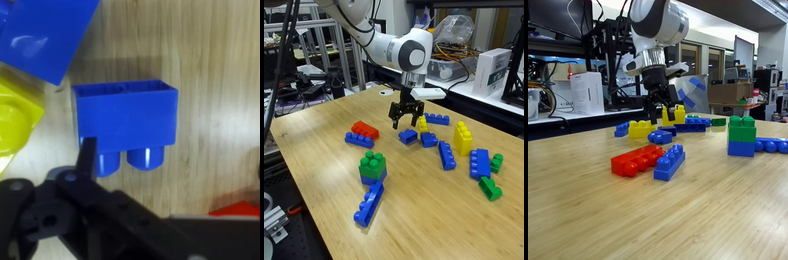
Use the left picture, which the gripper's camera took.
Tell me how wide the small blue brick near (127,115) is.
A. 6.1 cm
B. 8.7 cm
A
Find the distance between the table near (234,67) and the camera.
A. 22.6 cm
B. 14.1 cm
A
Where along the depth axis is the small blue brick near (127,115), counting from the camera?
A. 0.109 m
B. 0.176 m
B
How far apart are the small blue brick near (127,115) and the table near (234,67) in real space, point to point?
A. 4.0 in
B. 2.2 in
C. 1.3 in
A
